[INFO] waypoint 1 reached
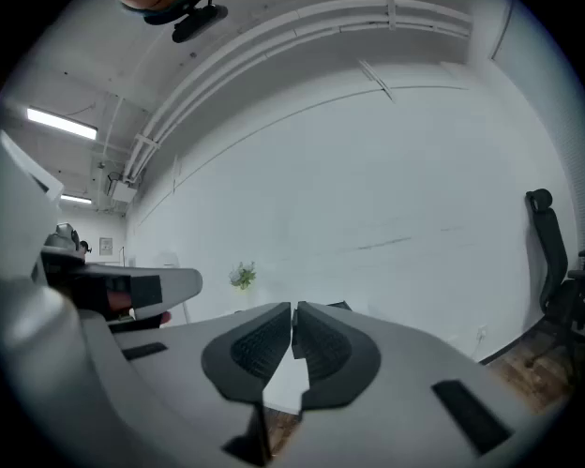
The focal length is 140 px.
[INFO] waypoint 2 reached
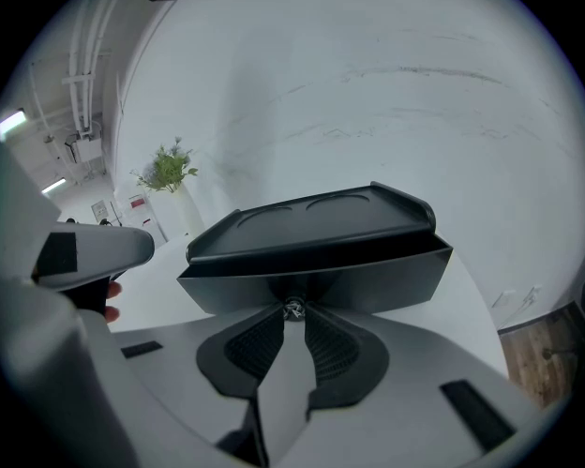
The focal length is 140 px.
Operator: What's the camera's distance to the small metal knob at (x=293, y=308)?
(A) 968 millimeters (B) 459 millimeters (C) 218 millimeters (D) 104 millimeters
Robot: D
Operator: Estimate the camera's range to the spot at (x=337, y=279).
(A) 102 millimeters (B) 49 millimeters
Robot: A
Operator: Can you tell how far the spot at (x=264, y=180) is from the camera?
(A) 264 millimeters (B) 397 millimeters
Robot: B
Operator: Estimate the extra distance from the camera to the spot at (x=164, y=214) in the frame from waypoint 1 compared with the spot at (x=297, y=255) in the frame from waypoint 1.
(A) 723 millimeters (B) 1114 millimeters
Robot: A
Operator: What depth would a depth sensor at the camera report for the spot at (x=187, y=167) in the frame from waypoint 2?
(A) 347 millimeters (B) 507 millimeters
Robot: B
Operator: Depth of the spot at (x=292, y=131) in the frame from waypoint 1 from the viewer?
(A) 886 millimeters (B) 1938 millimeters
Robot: A
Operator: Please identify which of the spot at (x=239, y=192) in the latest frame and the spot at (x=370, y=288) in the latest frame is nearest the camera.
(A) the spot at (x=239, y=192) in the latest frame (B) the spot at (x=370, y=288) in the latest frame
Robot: B
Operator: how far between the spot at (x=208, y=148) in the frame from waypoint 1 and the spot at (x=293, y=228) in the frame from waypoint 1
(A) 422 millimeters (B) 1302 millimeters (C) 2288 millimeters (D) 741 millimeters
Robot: B
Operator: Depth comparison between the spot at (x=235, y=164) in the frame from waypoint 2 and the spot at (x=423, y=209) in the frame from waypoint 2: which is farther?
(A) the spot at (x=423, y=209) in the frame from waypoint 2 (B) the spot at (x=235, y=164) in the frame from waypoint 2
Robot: B
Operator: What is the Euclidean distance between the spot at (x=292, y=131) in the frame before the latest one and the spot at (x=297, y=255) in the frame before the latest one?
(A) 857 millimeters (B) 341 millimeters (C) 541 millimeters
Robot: A
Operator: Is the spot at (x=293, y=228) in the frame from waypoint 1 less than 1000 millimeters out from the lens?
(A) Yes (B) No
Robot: A
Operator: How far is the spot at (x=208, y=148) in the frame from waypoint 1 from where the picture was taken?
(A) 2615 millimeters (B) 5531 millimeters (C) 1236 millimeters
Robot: C
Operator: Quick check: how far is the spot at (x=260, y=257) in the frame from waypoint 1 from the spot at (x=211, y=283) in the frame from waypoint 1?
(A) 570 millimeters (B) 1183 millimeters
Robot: A
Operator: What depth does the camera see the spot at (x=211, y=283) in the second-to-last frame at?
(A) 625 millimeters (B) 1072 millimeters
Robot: B
